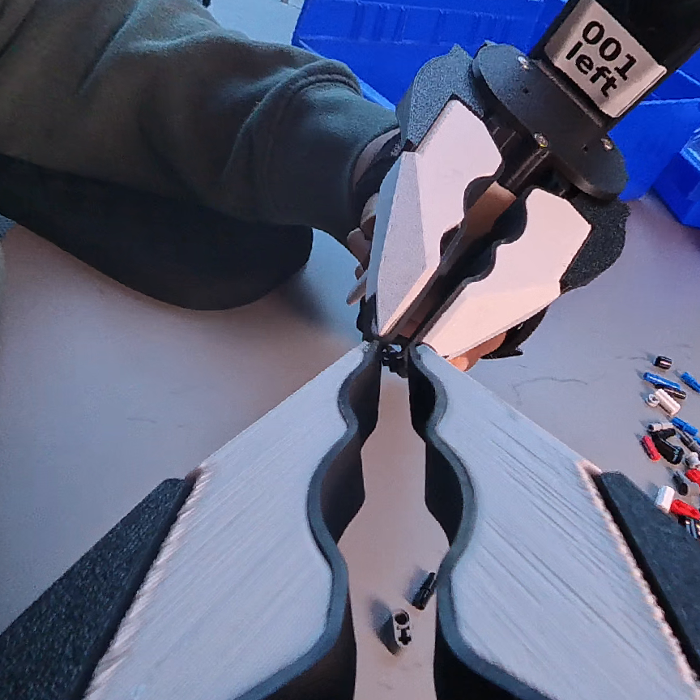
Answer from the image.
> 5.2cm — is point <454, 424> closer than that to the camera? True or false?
false
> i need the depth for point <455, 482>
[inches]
3.8in
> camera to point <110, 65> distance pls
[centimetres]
33.2cm
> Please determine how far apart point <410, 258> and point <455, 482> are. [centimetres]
8.9cm
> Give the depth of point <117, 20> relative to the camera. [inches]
13.4in
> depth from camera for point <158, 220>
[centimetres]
35.2cm
